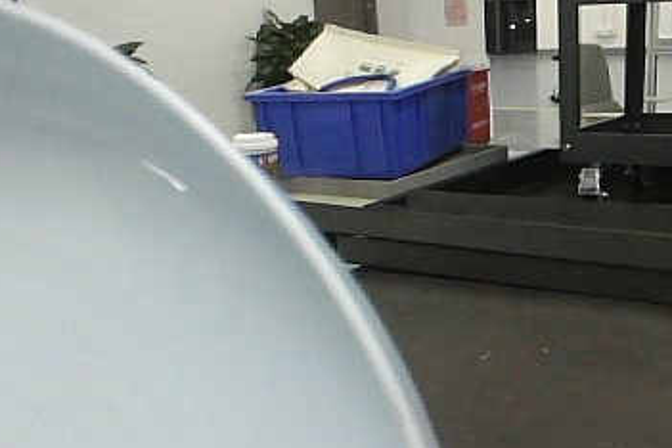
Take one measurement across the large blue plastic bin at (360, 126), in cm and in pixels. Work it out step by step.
Actual span ≈ 16.1 cm
Edge pixels: (357, 92), (365, 176)
Span in pixels = √((365 - 357)² + (176 - 92)²) = 84 px
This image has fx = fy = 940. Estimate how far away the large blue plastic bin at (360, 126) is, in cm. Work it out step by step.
Depth = focal length · actual span / span in pixels = 940 · 16.1 / 84 = 180.2 cm
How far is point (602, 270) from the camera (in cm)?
107.9
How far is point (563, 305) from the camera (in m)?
1.07
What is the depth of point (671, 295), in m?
1.04
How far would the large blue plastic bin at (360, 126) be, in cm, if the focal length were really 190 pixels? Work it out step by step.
Depth = focal length · actual span / span in pixels = 190 · 16.1 / 84 = 36.4 cm
